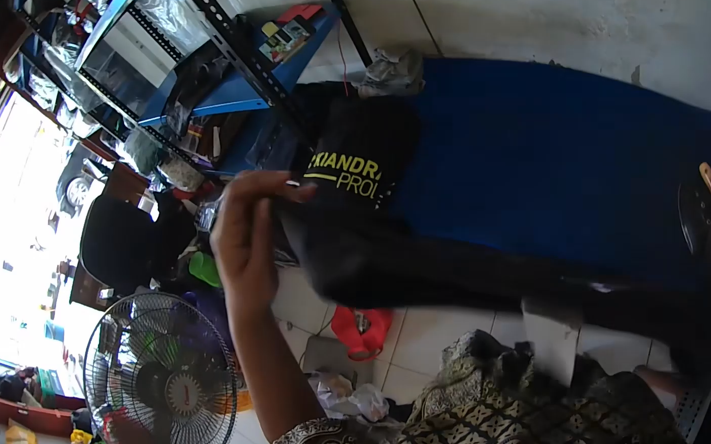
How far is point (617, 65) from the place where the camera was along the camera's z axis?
0.522m

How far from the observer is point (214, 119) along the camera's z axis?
4.228 ft

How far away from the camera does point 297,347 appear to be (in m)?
1.522

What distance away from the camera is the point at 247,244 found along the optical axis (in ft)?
0.732

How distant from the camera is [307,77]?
1.105 metres

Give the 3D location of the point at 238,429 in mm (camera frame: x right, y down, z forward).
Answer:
(-319, 526, 627)

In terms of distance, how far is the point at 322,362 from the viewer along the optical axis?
1.339 metres

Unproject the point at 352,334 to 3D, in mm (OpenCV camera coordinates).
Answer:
(-21, 531, 1410)

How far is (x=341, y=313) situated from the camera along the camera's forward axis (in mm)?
1426

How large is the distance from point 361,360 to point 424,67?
4.106 ft

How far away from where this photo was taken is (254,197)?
208mm

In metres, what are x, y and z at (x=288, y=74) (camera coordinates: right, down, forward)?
(-0.176, -0.366, 0.703)

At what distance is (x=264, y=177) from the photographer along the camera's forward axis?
203 mm
